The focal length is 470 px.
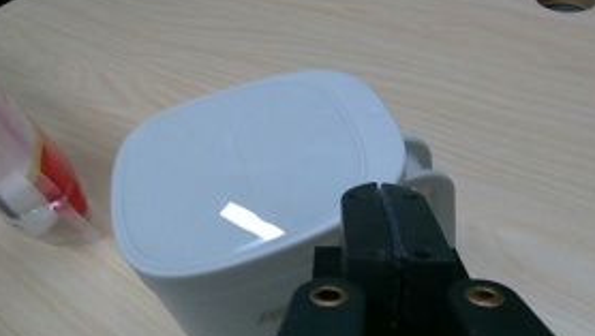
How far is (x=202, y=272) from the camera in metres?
0.111

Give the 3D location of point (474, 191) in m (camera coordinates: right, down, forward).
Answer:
(0.102, 0.014, 0.260)

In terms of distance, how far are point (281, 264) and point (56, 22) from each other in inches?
19.49

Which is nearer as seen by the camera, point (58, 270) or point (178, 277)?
point (178, 277)

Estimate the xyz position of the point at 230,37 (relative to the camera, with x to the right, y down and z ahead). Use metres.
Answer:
(-0.059, -0.116, 0.429)

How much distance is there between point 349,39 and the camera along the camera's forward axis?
1.288ft

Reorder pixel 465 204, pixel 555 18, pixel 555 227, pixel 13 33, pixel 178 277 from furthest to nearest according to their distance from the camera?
pixel 13 33
pixel 555 18
pixel 465 204
pixel 555 227
pixel 178 277

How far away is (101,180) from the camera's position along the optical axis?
12.78 inches

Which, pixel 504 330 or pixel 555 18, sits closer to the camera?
pixel 504 330

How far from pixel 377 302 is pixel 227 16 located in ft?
1.383

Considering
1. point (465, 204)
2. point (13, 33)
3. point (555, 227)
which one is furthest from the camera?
point (13, 33)

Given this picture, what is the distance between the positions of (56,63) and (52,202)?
0.238 meters

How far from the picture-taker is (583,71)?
0.314 meters

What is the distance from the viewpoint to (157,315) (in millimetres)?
244

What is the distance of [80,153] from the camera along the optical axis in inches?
13.81

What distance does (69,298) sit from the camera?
0.262m

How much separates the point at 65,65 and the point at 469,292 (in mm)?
456

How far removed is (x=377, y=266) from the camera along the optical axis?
0.077 m

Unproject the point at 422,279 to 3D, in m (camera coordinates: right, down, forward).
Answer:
(0.021, 0.019, 0.075)

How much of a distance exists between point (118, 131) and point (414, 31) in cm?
24.7

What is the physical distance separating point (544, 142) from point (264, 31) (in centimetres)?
25.9

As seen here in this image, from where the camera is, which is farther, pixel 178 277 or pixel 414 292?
pixel 178 277

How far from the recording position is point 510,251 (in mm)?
229
